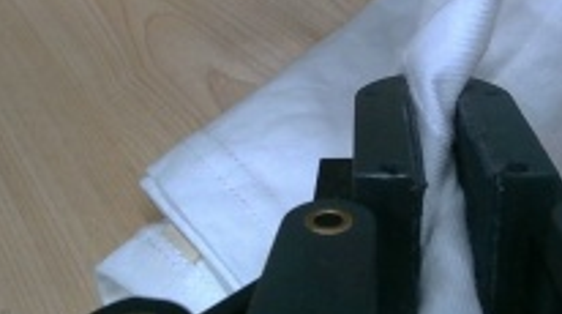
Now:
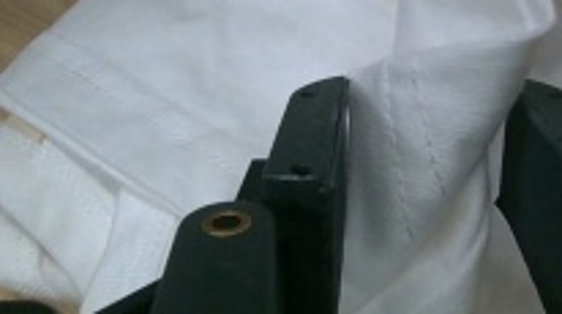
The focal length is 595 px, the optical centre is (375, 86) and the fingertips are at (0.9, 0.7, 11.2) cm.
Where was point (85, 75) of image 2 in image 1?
[243, 196]
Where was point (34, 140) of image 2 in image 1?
[189, 260]
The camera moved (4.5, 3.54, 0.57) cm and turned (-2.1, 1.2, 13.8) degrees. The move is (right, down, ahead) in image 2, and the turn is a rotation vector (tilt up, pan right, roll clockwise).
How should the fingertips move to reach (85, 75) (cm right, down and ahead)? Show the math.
Match in image 1: (243, 196)
Lens distortion: small
Corrected for the turn = (243, 196) rotated by (2.1, -1.2, -13.8) degrees = (258, 204)
Shift in x = 258 - 85 = 173 px
Pixels from centre = 258 - 375 = -117 px
Depth = (focal length * move right - pixels from centre * move ahead) / shift = (595 * 4.5 - (-117) * 0.57) / 173 = (2677.5 - (-66.69)) / 173 = 2744.19 / 173 = 15.9 cm
Right of the camera = (x - centre x) * depth / focal length = (85 - 375) * 15.9 / 595 = -7.7 cm
Down from the camera = (y - centre y) * depth / focal length = (75 - 86) * 15.9 / 595 = -0.3 cm
From the fingertips = (right, down, depth) - fingertips = (-7.7, -0.3, 15.9) - (0.9, 0.7, 11.2) = (-8.6, -1.0, 4.7) cm
Between the fingers? no
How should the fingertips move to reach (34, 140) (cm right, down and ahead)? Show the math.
Match in image 1: (189, 260)
Lens distortion: small
Corrected for the turn = (189, 260) rotated by (2.1, -1.2, -13.8) degrees = (222, 278)
Shift in x = 222 - 34 = 188 px
Pixels from centre = 222 - 375 = -153 px
Depth = (focal length * move right - pixels from centre * move ahead) / shift = (595 * 4.5 - (-153) * 0.57) / 188 = (2677.5 - (-87.21)) / 188 = 2764.71 / 188 = 14.7 cm
Right of the camera = (x - centre x) * depth / focal length = (34 - 375) * 14.7 / 595 = -8.4 cm
Down from the camera = (y - centre y) * depth / focal length = (140 - 86) * 14.7 / 595 = 1.3 cm
From the fingertips = (right, down, depth) - fingertips = (-8.4, 1.3, 14.7) - (0.9, 0.7, 11.2) = (-9.3, 0.6, 3.5) cm
Between the fingers? no
